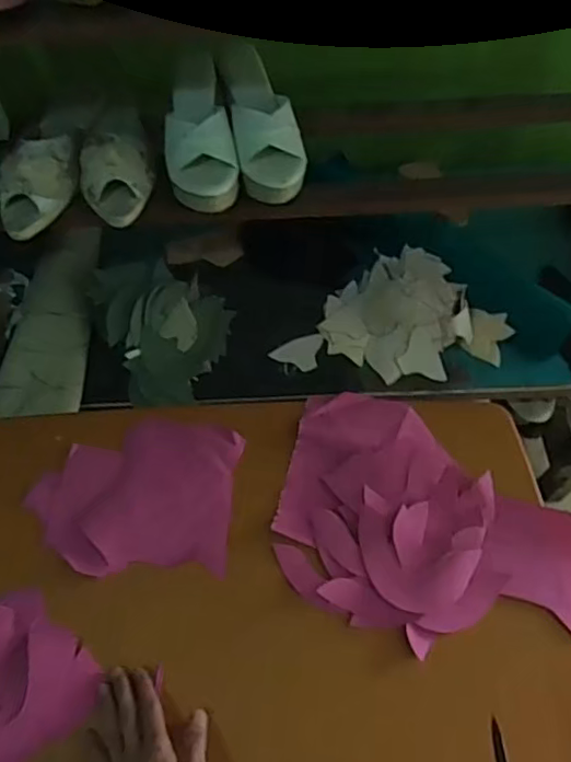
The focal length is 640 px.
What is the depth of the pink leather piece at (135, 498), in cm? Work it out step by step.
Edge pixels: (24, 500), (232, 500)
Physical span ≈ 24.1 cm
Span in the image = 232 - 24 = 208 px
Depth = focal length * physical span / span in the image = 640 * 24.1 / 208 = 74.2 cm
